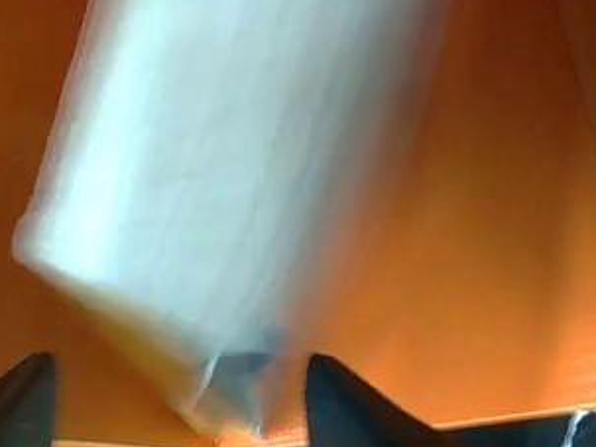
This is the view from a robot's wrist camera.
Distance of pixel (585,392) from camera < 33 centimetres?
yes
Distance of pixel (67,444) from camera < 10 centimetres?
no
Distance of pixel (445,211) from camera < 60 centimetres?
yes
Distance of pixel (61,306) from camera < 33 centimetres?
yes
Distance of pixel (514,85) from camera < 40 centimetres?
yes
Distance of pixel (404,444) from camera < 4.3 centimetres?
no
